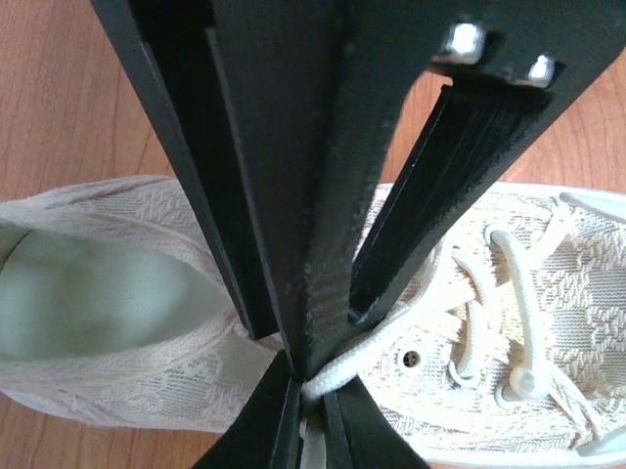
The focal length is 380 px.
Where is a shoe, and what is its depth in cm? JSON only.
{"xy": [122, 334], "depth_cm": 11.8}
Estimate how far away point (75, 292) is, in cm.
12.4
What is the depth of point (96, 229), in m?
0.093
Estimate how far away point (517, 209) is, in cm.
11.8
